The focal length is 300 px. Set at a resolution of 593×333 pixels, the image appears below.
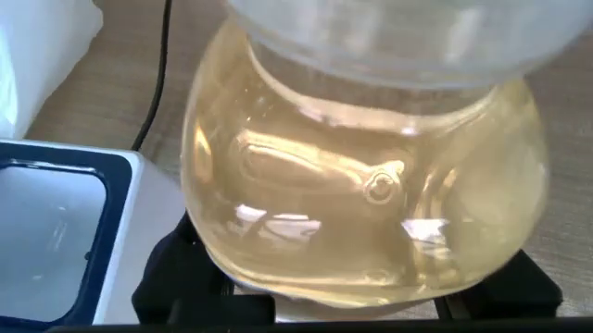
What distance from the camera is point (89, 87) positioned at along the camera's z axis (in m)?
0.248

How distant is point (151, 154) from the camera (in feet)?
0.743

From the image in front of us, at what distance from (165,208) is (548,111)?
0.950ft

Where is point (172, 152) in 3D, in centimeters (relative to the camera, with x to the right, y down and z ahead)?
(-9.2, -1.0, 22.4)

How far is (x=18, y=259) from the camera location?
0.442 feet

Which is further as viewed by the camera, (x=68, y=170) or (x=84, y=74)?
(x=84, y=74)

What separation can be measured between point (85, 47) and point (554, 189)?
0.385 meters

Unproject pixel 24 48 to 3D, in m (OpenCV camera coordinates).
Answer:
(-0.171, -0.074, 0.188)

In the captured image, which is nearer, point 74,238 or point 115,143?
point 74,238

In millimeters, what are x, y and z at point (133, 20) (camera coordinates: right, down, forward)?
(-154, -137, 283)

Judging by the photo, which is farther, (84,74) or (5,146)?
(84,74)

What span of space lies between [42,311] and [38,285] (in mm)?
11

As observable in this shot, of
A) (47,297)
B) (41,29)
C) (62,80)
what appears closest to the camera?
(47,297)

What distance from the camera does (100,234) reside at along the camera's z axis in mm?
134

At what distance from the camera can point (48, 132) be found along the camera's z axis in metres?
0.233

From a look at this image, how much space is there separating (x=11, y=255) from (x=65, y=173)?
1.65 inches

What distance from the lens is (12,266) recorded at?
0.134 m

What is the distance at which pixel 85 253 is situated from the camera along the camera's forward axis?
0.133 m

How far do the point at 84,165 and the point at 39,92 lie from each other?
116 millimetres

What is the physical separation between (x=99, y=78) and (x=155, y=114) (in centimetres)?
7.6

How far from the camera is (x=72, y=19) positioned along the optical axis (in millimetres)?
227

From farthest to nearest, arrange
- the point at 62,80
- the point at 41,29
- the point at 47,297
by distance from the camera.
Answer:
the point at 62,80 > the point at 41,29 > the point at 47,297

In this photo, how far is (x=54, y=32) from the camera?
0.210m
